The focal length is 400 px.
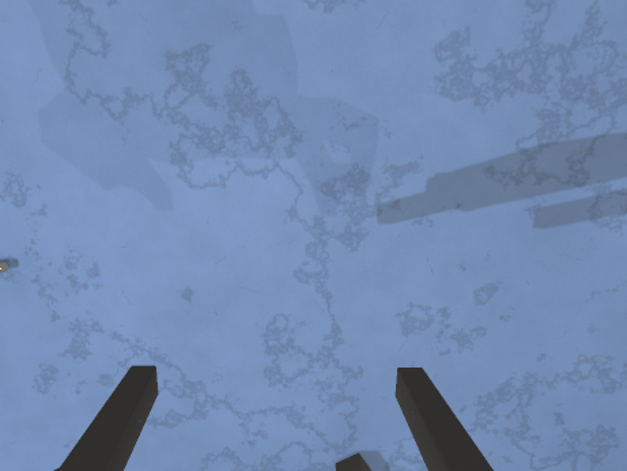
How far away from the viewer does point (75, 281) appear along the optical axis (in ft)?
0.772

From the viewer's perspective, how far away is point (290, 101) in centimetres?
21.0

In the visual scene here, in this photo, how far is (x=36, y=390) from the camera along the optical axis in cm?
25.7

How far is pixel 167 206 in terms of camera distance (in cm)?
22.4

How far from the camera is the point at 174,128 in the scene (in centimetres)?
21.1

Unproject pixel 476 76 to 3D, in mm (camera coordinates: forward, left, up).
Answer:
(211, -81, 80)

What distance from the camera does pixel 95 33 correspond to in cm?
19.6

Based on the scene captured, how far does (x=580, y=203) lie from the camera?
0.761ft

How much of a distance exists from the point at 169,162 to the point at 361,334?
152mm

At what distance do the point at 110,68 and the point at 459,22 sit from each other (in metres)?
0.178

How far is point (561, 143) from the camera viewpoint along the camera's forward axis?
0.222m

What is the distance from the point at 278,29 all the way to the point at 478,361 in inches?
8.79

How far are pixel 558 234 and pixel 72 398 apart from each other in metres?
0.317

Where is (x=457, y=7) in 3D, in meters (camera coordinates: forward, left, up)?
(0.201, -0.069, 0.111)

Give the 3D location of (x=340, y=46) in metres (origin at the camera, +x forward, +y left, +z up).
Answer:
(0.203, -0.013, 0.095)

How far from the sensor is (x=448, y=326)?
0.251 meters
